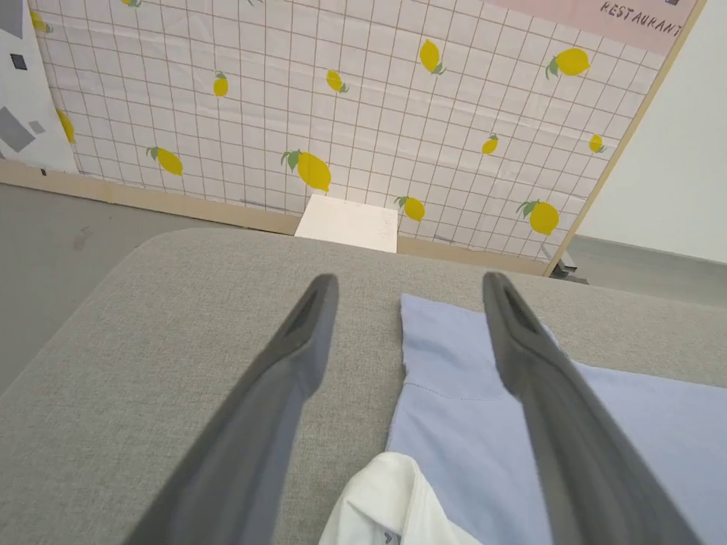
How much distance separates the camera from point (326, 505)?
227 millimetres
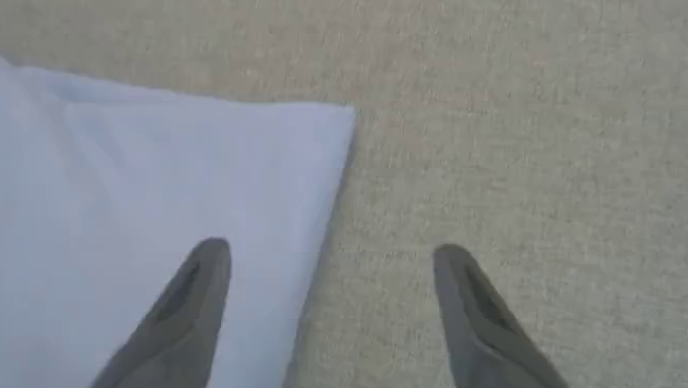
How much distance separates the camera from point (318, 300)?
183 millimetres
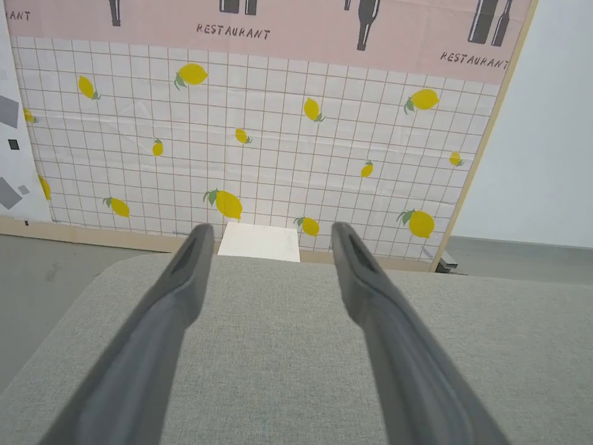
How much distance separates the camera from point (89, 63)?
659 millimetres
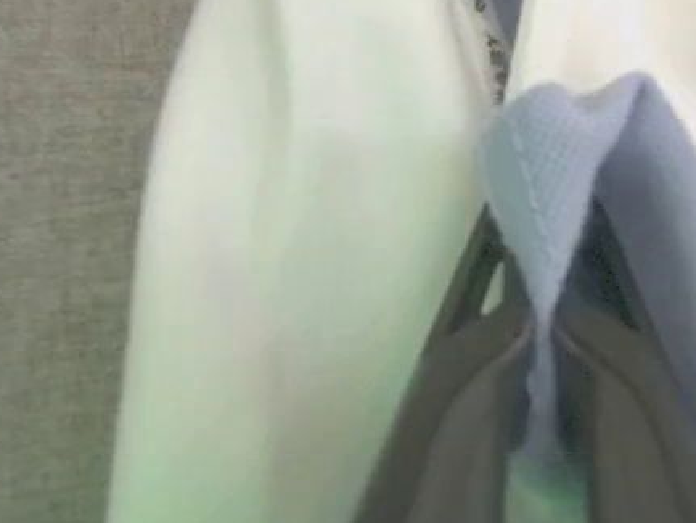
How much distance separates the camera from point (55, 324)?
118 millimetres
